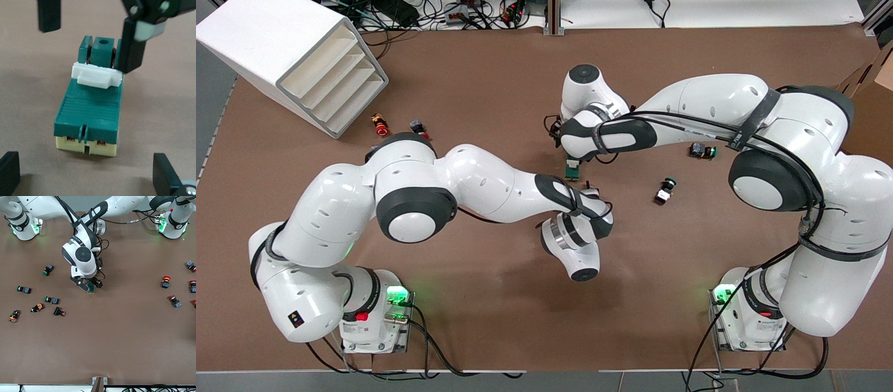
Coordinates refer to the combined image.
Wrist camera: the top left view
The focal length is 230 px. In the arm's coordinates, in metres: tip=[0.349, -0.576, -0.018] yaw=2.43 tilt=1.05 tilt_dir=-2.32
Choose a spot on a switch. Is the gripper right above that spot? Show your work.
Switch: pixel (89, 113)
Where the gripper would land: (86, 165)
Offset right in the image ≈ 0.001 m
Offset up in the image ≈ 0.016 m
Image right, in the arm's axes = (cos(yaw), sin(yaw)) = (cos(2.43), sin(2.43)) = (-0.757, 0.653)
Image up, in the arm's axes = (-sin(yaw), cos(yaw)) = (-0.653, -0.757)
Move = offset right * image right + offset up * image up = 0.001 * (-0.757, 0.653) + 0.016 * (-0.653, -0.757) = (-0.011, -0.011) m
Goal = tip + move = (0.349, -0.576) + (-0.011, -0.011) = (0.338, -0.587) m
Distance to move = sqrt((-0.011)^2 + (-0.011)^2) = 0.016 m
Lined up (within 0.02 m)? 0.016 < 0.02, so yes
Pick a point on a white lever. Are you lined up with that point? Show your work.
White lever: pixel (99, 76)
Where the gripper would land: (86, 165)
Offset right in the image ≈ 0.008 m
Offset up in the image ≈ 0.036 m
Image right, in the arm's axes = (cos(yaw), sin(yaw)) = (cos(2.43), sin(2.43)) = (-0.757, 0.653)
Image up, in the arm's axes = (-sin(yaw), cos(yaw)) = (-0.653, -0.757)
Move = offset right * image right + offset up * image up = 0.008 * (-0.757, 0.653) + 0.036 * (-0.653, -0.757) = (-0.030, -0.022) m
Goal = tip + move = (0.349, -0.576) + (-0.030, -0.022) = (0.319, -0.598) m
Distance to move = sqrt((-0.030)^2 + (-0.022)^2) = 0.037 m
Lined up (within 0.02 m)? 0.037 >= 0.02, so no
